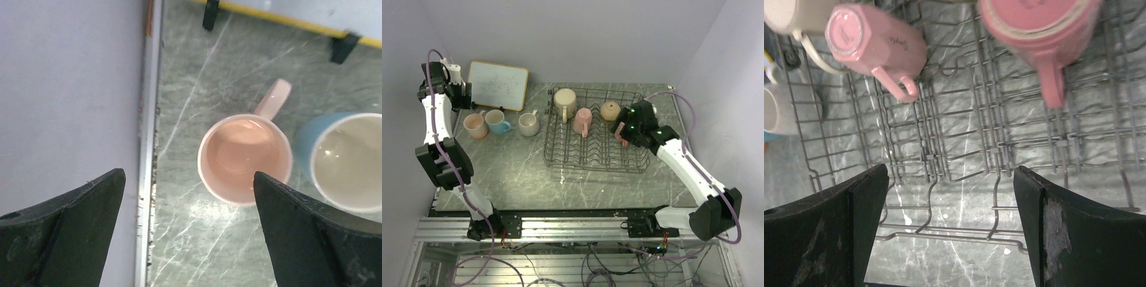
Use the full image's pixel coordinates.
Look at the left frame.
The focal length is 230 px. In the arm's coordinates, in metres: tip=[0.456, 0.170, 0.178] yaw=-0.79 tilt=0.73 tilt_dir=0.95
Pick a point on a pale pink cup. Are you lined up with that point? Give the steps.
Pale pink cup: pixel (244, 158)
Going straight down, the gripper lands at: (206, 151)
Error right in the image ≈ 0.041 m
Error up in the image ≈ -0.022 m
Image right, in the arm's axes = (cos(yaw), sin(yaw)) = (cos(-0.79), sin(-0.79)) = (0.704, -0.710)
Image up, in the arm's axes = (-sin(yaw), cos(yaw)) = (0.710, 0.704)
Move = error right * image right + error up * image up = 0.041 * (0.704, -0.710) + (-0.022) * (0.710, 0.704) = (0.013, -0.045) m
Goal = tip + move = (0.456, 0.170) + (0.013, -0.045) = (0.469, 0.125) m
Length of the move = sqrt(0.013^2 + (-0.045)^2) = 0.047 m
Lined up (within 0.02 m)? 0.047 >= 0.02, so no
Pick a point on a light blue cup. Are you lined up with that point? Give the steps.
Light blue cup: pixel (349, 162)
Going straight down, the gripper lands at: (206, 151)
Error right in the image ≈ 0.158 m
Error up in the image ≈ -0.020 m
Image right, in the arm's axes = (cos(yaw), sin(yaw)) = (cos(-0.79), sin(-0.79)) = (0.704, -0.710)
Image up, in the arm's axes = (-sin(yaw), cos(yaw)) = (0.710, 0.704)
Move = error right * image right + error up * image up = 0.158 * (0.704, -0.710) + (-0.020) * (0.710, 0.704) = (0.097, -0.126) m
Goal = tip + move = (0.456, 0.170) + (0.097, -0.126) = (0.553, 0.044) m
Length of the move = sqrt(0.097^2 + (-0.126)^2) = 0.159 m
Lined up (within 0.02 m)? 0.159 >= 0.02, so no
